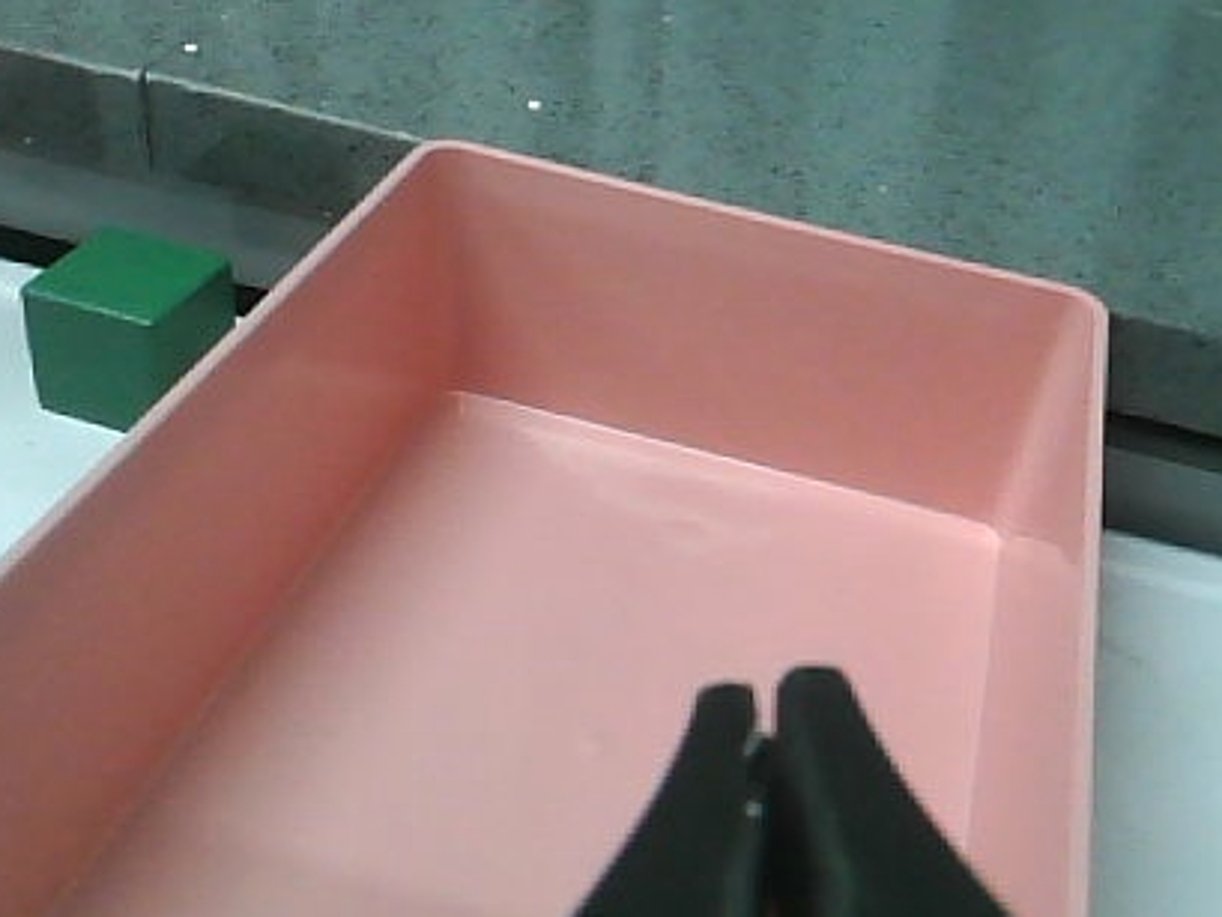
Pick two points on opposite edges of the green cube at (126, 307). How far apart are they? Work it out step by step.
Real span ≈ 7.0 cm
Endpoints: (39, 392), (187, 249)
Span in pixels = sqrt((187 - 39)^2 + (392 - 249)^2) = 206 px
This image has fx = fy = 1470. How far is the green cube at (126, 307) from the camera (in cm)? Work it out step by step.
Depth = focal length * real span / span in pixels = 1470 * 7.0 / 206 = 50.0 cm
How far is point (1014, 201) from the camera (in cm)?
56.7
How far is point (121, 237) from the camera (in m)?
0.53
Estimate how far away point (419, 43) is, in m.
0.59
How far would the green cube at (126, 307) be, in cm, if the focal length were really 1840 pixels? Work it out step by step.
Depth = focal length * real span / span in pixels = 1840 * 7.0 / 206 = 62.5 cm
